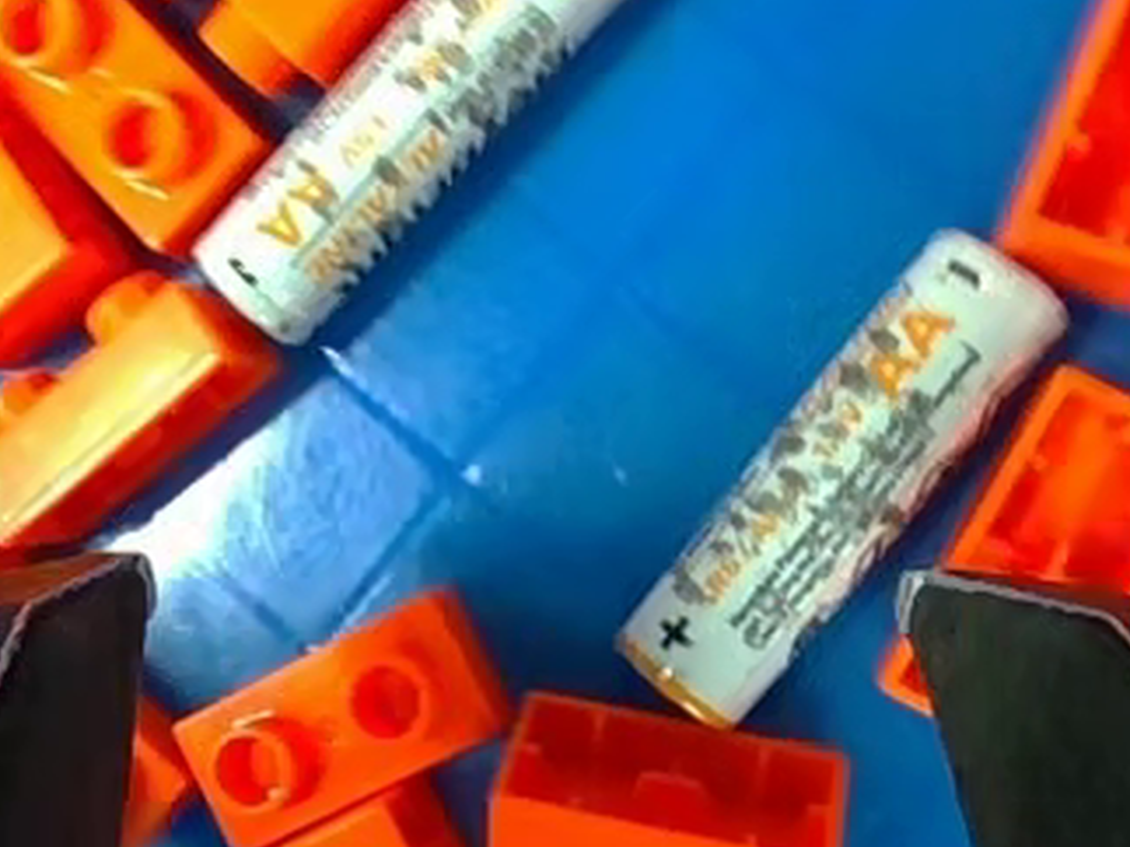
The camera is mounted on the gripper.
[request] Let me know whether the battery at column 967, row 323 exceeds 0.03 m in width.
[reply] No.
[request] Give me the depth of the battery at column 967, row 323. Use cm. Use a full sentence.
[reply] The distance from the camera to the battery at column 967, row 323 is 11.8 cm.
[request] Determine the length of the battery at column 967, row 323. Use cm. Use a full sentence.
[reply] The estimate for the length of the battery at column 967, row 323 is 4.8 cm.
